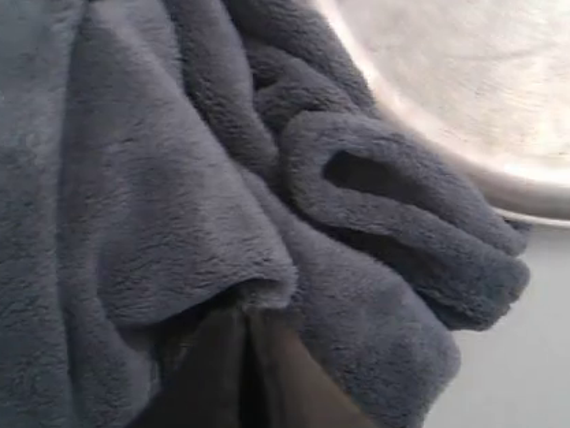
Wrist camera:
gripper tip distance to the plate at pixel (461,33) (millimetres) = 202
end effector tip to the towel at pixel (11,183) distance (millimetres) = 105
